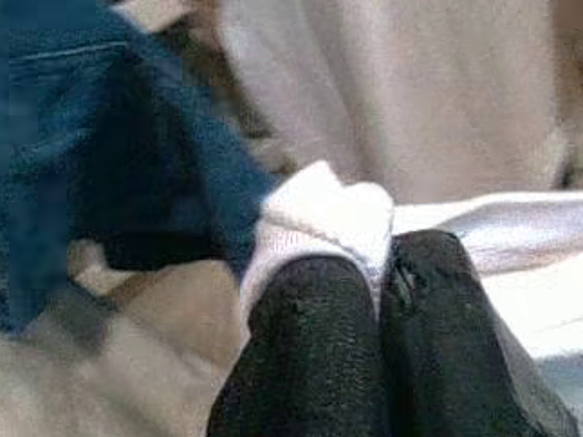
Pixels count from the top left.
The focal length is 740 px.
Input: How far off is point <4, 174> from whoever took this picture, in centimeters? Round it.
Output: 38 centimetres
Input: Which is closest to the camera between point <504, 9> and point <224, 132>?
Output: Point <224, 132>
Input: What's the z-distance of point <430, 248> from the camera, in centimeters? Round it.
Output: 9 centimetres
